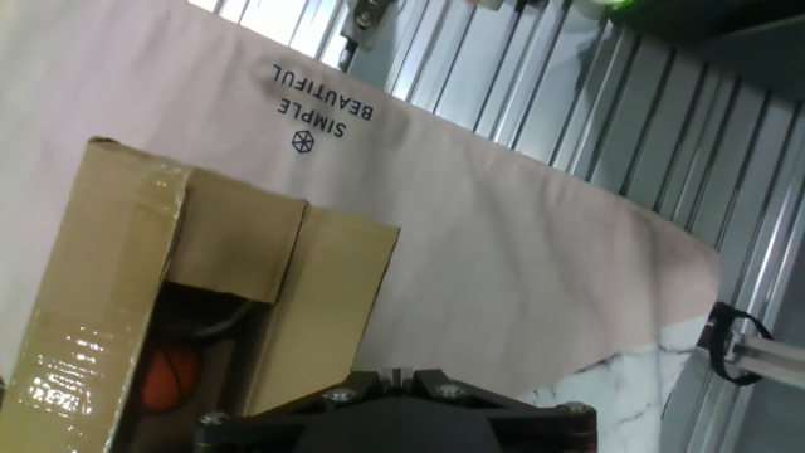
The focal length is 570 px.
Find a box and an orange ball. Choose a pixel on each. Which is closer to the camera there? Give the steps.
Box: at (171, 230), depth ≈ 26.0 cm
Orange ball: at (171, 359), depth ≈ 36.3 cm
Compare the depths: 26.0 < 36.3
Closer to the camera: box
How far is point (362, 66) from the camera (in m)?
0.46
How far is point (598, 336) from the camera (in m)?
0.52
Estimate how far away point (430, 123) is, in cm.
47.2
